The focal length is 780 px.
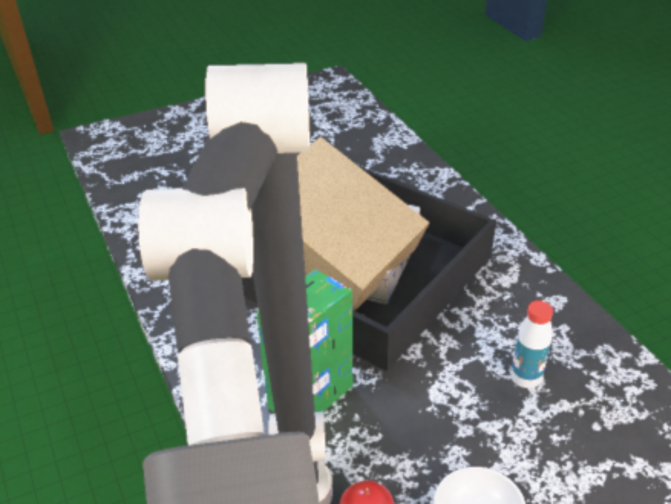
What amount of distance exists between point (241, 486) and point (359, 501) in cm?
48.3

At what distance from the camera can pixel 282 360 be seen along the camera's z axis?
0.681m

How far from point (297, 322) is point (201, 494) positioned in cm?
26.4

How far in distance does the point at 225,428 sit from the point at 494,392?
688 millimetres

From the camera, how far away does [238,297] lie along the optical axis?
1.456 ft

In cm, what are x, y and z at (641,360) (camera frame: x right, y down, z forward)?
(42.6, 15.2, 107.2)

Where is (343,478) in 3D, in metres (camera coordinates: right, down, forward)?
(0.010, 0.275, 0.936)

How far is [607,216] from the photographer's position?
2.375m

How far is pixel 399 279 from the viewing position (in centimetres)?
120.9

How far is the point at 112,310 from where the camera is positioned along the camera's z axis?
209.8 cm

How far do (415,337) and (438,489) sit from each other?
0.267 m

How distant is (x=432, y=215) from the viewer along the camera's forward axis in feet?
4.162

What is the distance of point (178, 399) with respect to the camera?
40.85 inches

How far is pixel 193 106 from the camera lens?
1.640 meters

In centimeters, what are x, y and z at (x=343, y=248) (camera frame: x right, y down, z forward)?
(1.2, -0.4, 108.6)

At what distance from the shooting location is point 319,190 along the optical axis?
1.131 metres
